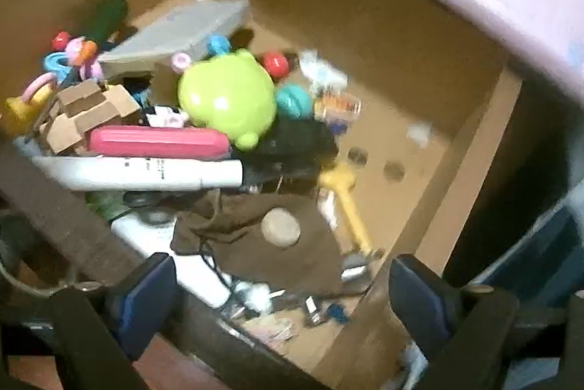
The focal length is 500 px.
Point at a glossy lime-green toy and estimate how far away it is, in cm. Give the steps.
Location: (228, 91)
Edges: (200, 61), (262, 134)
Size in the image = √((262 - 200)² + (134 - 61)²) = 96 px
True size ≈ 5.9 cm
Depth = focal length × true size / size in the image = 500 × 5.9 / 96 = 30.7 cm
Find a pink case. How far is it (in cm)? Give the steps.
Location: (116, 141)
Edges: (88, 139), (228, 144)
Size in the image = √((228 - 88)² + (144 - 139)²) = 140 px
True size ≈ 8.4 cm
Depth = focal length × true size / size in the image = 500 × 8.4 / 140 = 30.0 cm
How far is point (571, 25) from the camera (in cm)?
27.9
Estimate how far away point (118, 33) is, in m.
0.42
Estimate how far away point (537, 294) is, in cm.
39.2
